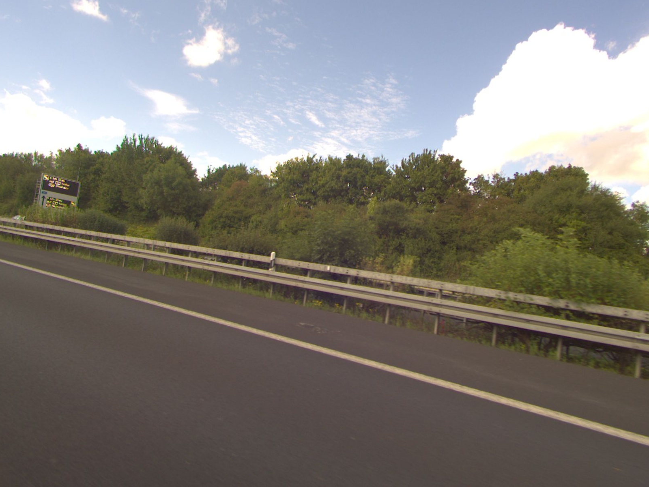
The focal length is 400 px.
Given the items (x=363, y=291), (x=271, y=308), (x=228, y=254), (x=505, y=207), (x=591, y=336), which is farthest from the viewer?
(x=505, y=207)

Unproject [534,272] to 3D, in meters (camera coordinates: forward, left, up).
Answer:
(8.72, -4.69, -0.63)

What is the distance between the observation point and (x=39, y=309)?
6630 mm

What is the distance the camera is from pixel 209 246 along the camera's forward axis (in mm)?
14936

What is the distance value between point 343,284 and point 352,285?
0.66 meters

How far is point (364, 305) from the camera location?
11.5m

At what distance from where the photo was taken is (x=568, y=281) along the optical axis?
8182 millimetres

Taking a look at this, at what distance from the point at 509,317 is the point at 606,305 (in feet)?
6.74

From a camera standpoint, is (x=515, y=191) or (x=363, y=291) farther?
(x=515, y=191)

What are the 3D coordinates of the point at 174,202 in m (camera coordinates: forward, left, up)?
(48.42, 17.74, 4.68)

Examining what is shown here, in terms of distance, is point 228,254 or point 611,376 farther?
point 228,254

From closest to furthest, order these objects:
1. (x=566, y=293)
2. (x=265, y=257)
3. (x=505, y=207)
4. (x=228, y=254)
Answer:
(x=566, y=293)
(x=265, y=257)
(x=228, y=254)
(x=505, y=207)

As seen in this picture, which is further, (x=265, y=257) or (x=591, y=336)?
(x=265, y=257)

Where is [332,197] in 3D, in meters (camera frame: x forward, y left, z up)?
(46.52, -0.94, 5.15)

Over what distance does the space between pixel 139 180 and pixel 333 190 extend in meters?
27.7

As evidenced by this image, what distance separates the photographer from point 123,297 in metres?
8.66

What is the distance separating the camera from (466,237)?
31.8 metres

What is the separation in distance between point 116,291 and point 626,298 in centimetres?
1105

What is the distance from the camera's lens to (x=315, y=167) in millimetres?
49017

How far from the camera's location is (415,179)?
3826 cm

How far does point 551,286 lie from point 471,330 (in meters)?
2.32

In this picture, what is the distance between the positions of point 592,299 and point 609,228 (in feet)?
89.4

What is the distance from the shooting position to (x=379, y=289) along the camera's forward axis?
12.6 metres
